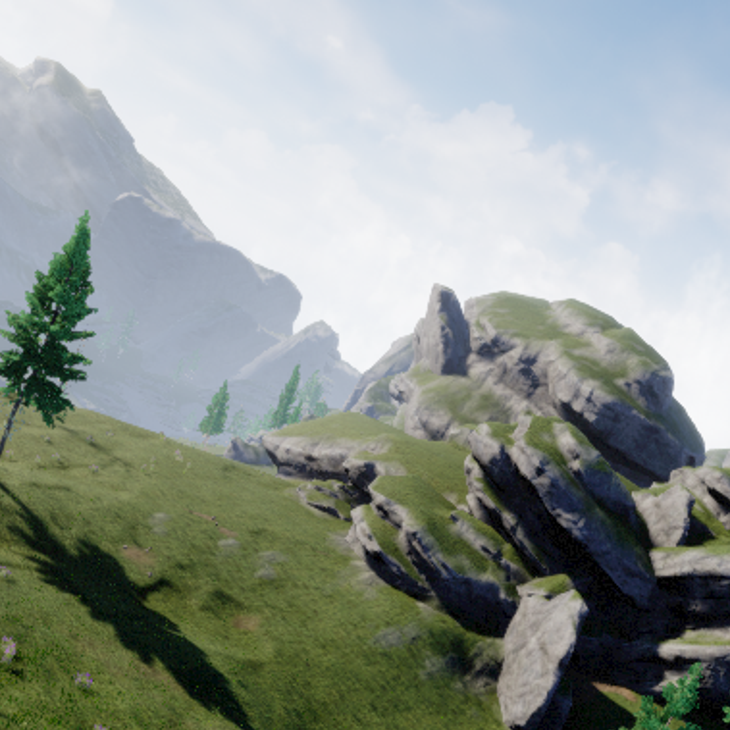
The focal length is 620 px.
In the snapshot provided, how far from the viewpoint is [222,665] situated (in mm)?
29775

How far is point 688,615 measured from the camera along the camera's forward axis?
38202mm

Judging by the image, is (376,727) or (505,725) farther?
(505,725)

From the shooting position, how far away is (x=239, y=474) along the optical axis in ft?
186

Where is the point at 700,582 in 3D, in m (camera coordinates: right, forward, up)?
(22.72, 37.59, -14.77)

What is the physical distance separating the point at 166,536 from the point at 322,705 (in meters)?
15.1

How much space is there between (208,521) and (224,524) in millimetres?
1083

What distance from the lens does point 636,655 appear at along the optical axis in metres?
39.0

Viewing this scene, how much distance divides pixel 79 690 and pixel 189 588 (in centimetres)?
1313

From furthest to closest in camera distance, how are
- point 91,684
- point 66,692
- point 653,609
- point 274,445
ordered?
point 274,445, point 653,609, point 91,684, point 66,692

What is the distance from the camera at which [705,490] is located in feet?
156

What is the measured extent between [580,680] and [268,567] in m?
22.8

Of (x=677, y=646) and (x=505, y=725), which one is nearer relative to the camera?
(x=505, y=725)

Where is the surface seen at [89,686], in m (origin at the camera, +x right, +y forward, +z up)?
(-10.46, 23.29, -12.42)

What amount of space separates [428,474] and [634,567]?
67.5ft

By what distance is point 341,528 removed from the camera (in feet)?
169

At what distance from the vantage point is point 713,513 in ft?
151

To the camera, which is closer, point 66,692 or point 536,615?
point 66,692

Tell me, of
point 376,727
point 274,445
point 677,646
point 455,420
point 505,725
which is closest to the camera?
point 376,727

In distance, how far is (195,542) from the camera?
40.4 m

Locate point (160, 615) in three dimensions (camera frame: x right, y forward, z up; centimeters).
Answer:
(-1043, 3157, -1310)

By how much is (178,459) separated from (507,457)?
2748cm

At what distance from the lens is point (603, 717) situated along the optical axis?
34635 millimetres
